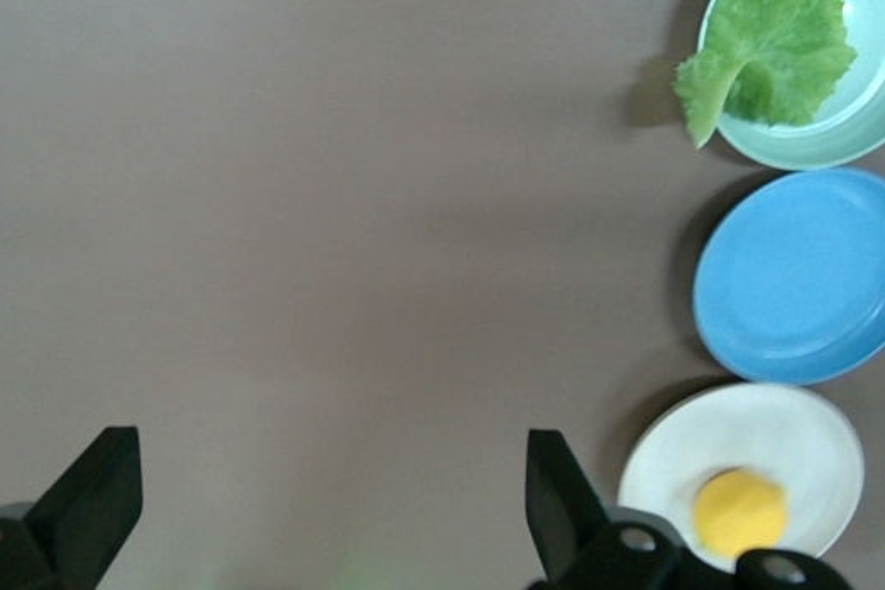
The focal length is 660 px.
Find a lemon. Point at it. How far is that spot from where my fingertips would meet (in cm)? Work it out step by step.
Where the fingertips would meet: pixel (333, 466), depth ≈ 16.4 cm
Lemon: pixel (738, 511), depth ≈ 60.8 cm
Forward = object depth − fingertip depth = 60.8 − 16.4 = 44.4 cm
Right of the fingertips ≈ 35.1 cm
Down from the fingertips ≈ 21.2 cm
Distance = √(forward² + right² + down²) = √(44.4² + 35.1² + 21.2²) = 60.4 cm
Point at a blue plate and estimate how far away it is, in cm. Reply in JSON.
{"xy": [802, 274], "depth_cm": 57.4}
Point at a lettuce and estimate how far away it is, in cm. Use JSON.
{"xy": [772, 58], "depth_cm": 50.4}
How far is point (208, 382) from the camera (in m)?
0.604
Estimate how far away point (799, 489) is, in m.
0.634
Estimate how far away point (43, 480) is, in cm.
63.1
